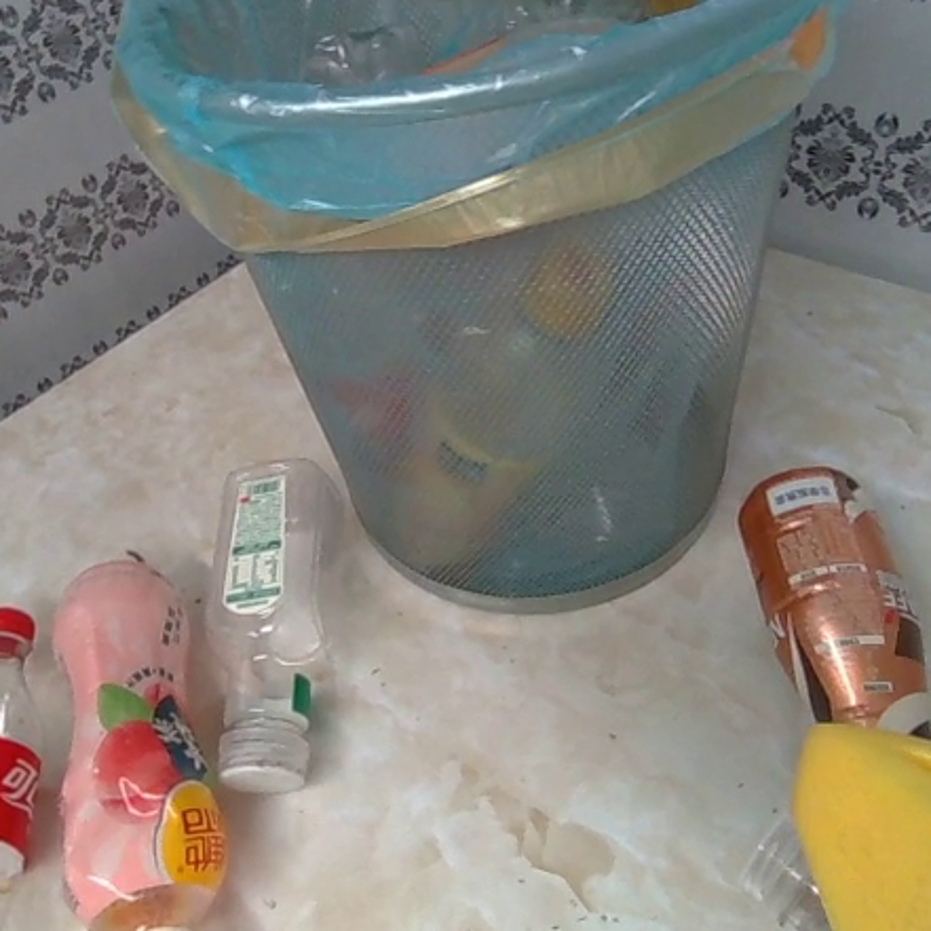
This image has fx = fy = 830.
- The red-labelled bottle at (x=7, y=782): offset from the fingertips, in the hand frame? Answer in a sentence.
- It needs 6.6 in to the left, 8.7 in down and 8.0 in forward.
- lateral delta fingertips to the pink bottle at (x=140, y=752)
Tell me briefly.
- About 4.0 in to the left.
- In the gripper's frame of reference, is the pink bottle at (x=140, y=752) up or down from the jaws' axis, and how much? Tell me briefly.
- It's 7.4 in down in the gripper's frame.
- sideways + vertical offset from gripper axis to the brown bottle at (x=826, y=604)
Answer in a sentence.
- It's 7.2 in to the right and 5.1 in down in the gripper's frame.
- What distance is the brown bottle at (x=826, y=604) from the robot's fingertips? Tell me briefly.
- I'd put it at 12.1 in.
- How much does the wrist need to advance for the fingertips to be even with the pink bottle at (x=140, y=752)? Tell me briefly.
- 7.4 in from the fingertips.
